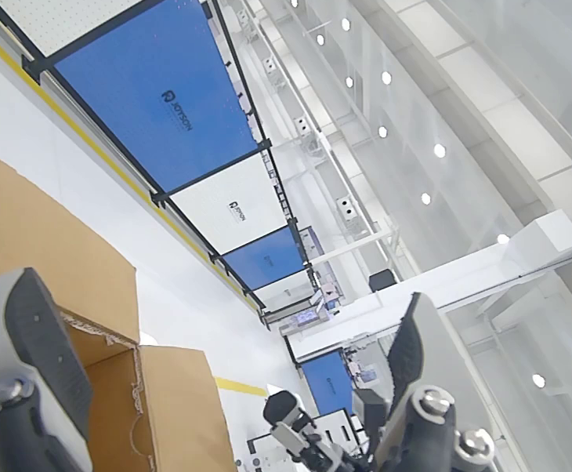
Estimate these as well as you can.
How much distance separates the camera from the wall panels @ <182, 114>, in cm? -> The camera is 275.1 cm from the wall panels @ <182, 114>.
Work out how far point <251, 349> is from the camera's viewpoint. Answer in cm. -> The depth is 460.6 cm.
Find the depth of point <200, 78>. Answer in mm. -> That's 2571 mm.
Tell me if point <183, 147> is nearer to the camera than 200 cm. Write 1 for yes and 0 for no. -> 0
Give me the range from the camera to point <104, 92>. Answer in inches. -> 93.4 in from the camera.
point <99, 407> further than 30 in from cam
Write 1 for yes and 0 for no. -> 0
